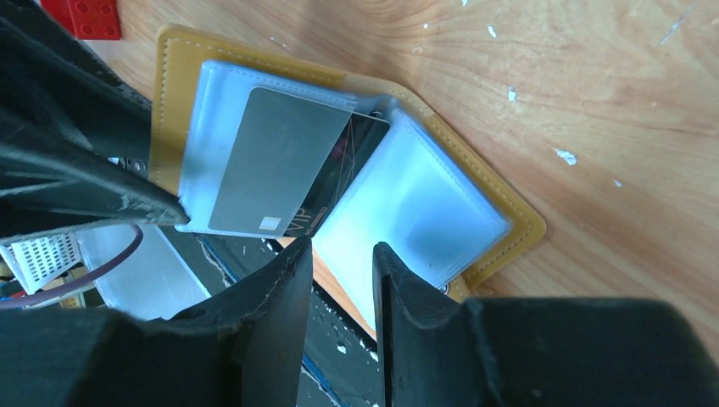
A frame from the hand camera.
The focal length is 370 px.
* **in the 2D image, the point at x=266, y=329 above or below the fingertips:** below
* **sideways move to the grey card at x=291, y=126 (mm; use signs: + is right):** -17
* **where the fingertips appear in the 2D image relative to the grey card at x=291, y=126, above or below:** below
